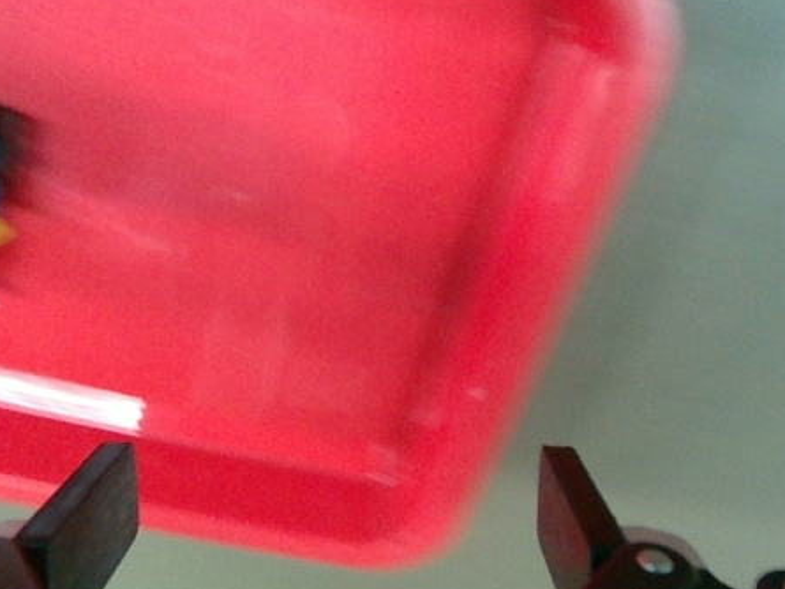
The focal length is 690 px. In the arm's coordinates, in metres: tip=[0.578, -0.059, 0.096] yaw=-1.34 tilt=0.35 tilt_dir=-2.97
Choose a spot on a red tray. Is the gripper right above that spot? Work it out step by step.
Red tray: pixel (343, 96)
Spot straight below the gripper: (358, 279)
Error right in the image: about -0.003 m
Error up in the image: about 0.071 m
Image right, in the arm's axes = (cos(yaw), sin(yaw)) = (cos(-1.34), sin(-1.34)) = (0.229, -0.973)
Image up, in the arm's axes = (-sin(yaw), cos(yaw)) = (0.973, 0.229)
Move = error right * image right + error up * image up = -0.003 * (0.229, -0.973) + 0.071 * (0.973, 0.229) = (0.068, 0.019) m
Target = tip + move = (0.578, -0.059) + (0.068, 0.019) = (0.646, -0.040) m
Distance to move = sqrt(0.068^2 + 0.019^2) = 0.071 m
Lined up (within 0.02 m)? 0.071 >= 0.02, so no
